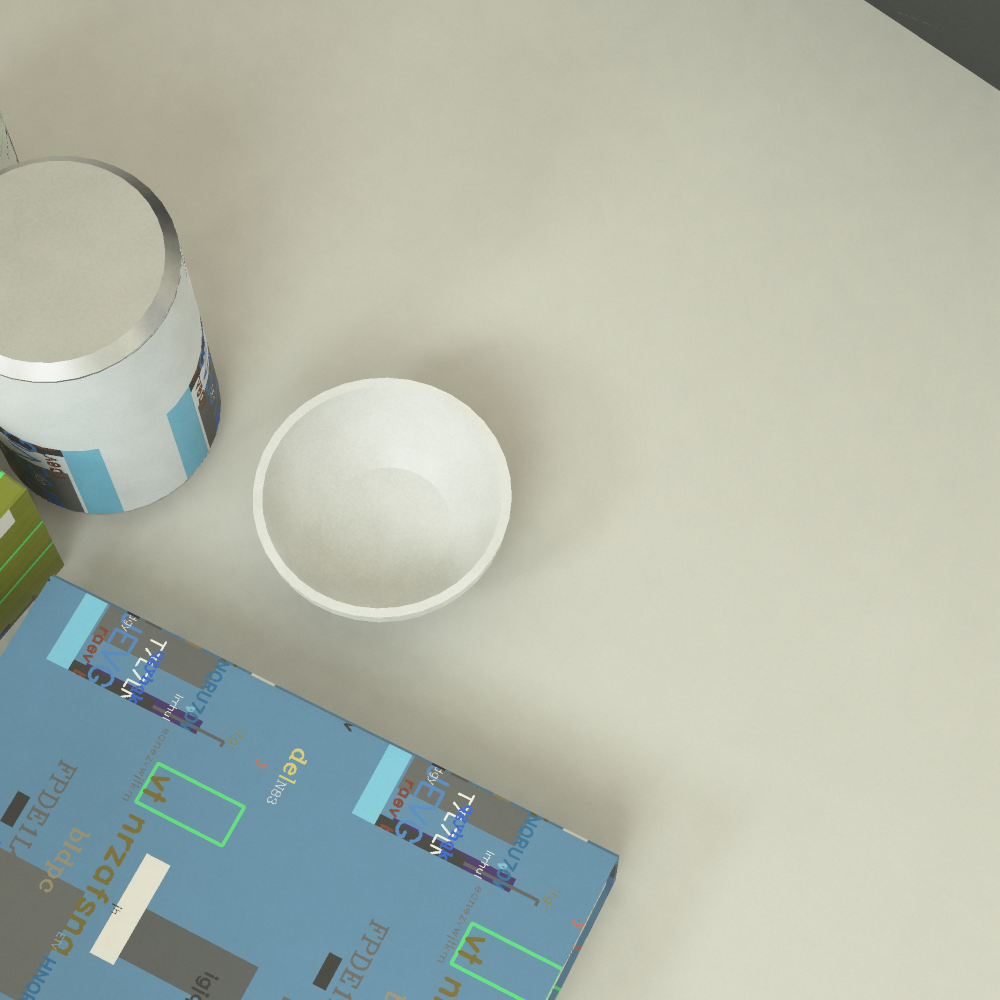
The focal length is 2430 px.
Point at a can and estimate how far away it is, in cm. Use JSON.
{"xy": [98, 340], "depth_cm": 69.5}
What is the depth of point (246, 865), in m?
0.72
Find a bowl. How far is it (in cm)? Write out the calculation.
Pixel: (382, 499)
Edges: (253, 500), (510, 500)
Span in the image = 510 - 253 = 257 px
True span ≈ 8.0 cm
Depth = focal length × true span / span in the image = 2430 × 8.0 / 257 = 75.6 cm
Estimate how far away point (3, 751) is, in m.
0.73
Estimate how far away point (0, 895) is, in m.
0.71
